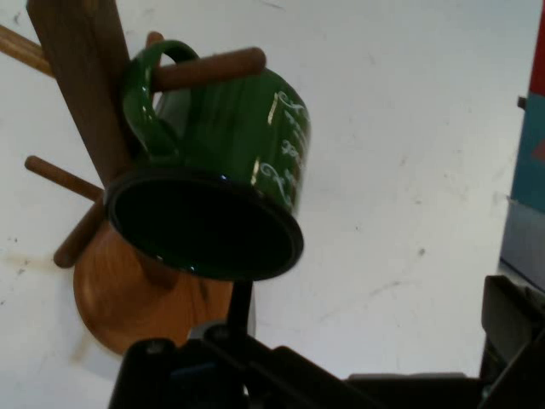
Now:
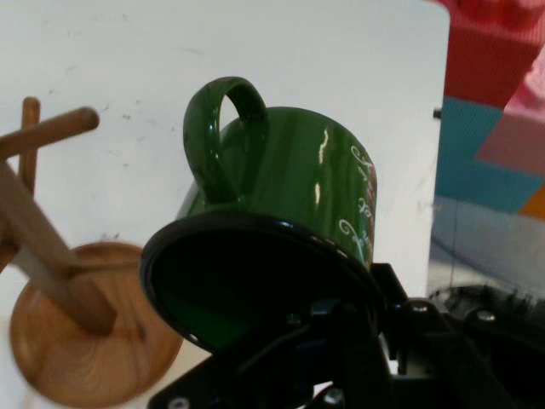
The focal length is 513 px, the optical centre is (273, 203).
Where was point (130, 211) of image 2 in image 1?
hidden
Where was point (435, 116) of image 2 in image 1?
[519, 106]
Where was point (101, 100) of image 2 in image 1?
hidden
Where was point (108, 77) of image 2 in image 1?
[184, 28]
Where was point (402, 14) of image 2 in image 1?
out of view
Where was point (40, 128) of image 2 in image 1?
[204, 64]
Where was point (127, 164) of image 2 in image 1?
hidden
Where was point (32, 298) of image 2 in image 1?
[98, 242]
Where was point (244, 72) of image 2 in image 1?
[324, 38]
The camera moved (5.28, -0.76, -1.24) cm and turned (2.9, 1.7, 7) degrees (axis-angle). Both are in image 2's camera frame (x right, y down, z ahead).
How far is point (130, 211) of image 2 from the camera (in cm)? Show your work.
Match in image 1: hidden, so can't triangulate
Depth ≈ 51.7 cm
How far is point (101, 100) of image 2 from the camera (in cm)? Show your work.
Match in image 1: hidden, so can't triangulate
Depth ≈ 58.6 cm
